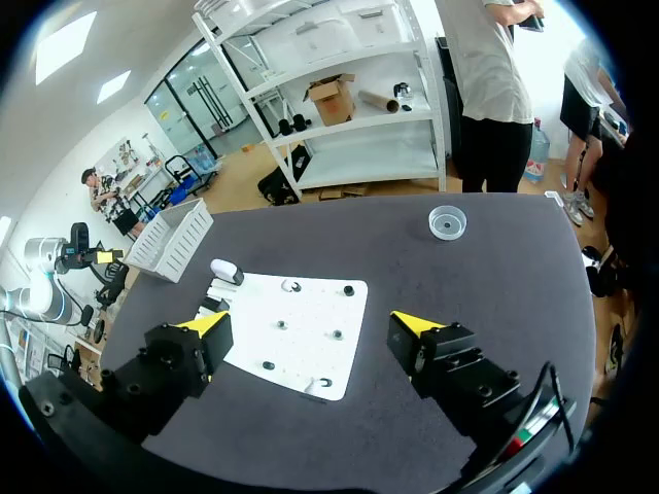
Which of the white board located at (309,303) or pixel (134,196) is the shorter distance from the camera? It looks like the white board located at (309,303) is nearer.
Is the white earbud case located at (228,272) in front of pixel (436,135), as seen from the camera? yes
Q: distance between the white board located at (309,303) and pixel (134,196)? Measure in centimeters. approx 408.3 centimeters
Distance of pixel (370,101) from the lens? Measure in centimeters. The depth is 121.1 centimeters.
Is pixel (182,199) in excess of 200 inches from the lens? no
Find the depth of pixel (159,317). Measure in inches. About 15.8 inches from the camera.
